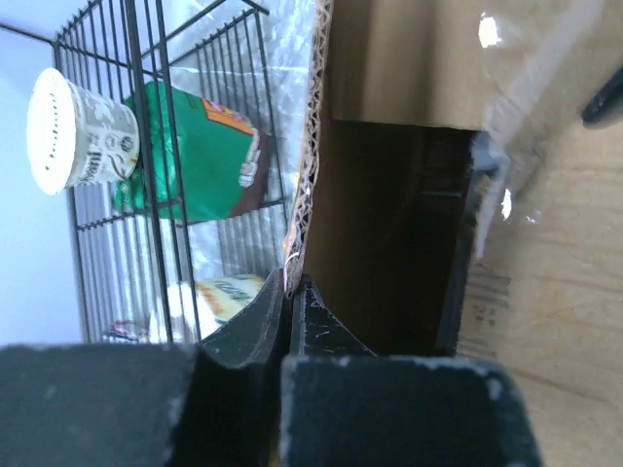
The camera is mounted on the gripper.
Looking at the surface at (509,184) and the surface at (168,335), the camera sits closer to the surface at (509,184).
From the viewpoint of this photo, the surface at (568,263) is 12.3 cm away.
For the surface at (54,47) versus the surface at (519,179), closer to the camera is the surface at (519,179).
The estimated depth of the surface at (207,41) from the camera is 47.0 cm.
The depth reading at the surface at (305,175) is 12.0 cm.
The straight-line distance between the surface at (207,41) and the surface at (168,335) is 35.5 cm.
